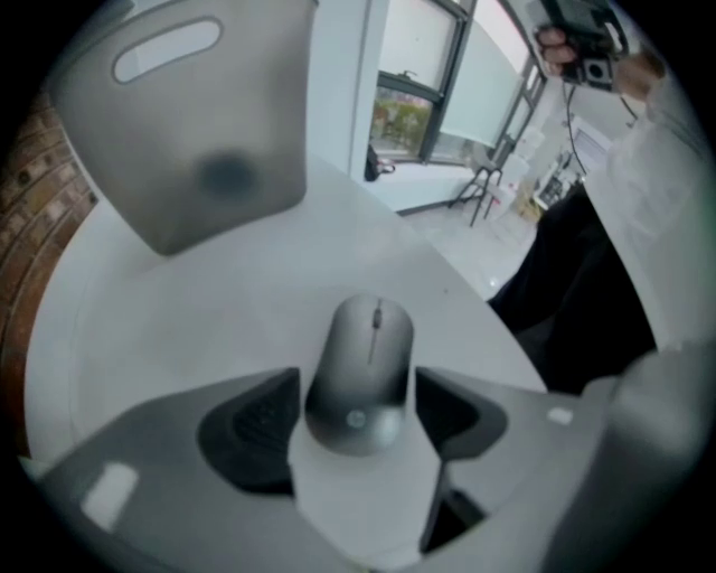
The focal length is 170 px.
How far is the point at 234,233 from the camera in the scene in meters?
0.164

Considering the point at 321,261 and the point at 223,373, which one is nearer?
the point at 223,373

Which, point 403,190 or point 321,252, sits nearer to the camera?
point 321,252

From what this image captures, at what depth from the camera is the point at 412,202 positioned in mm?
1416

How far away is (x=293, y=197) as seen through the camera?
0.186 meters

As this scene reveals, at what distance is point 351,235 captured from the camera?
0.595ft

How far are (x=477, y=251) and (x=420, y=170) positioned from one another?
946 millimetres

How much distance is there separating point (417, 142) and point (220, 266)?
6.776 ft

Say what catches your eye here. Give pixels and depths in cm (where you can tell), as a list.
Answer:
- white desk (223, 326): 11.3 cm
- grey mouse (361, 376): 8.5 cm
- box (223, 113)

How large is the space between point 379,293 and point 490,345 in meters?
0.118

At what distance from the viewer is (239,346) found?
0.108 meters

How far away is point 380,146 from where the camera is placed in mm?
1415

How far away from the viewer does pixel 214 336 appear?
10.7 centimetres

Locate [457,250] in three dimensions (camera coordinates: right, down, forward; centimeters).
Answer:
(89.8, -36.3, 140.0)

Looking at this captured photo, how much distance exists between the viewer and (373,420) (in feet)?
0.244

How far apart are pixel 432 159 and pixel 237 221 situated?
6.990 ft

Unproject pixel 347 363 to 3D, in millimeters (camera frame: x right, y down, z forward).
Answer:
(-7, 41, 90)

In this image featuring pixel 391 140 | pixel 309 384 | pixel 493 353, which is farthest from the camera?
pixel 391 140
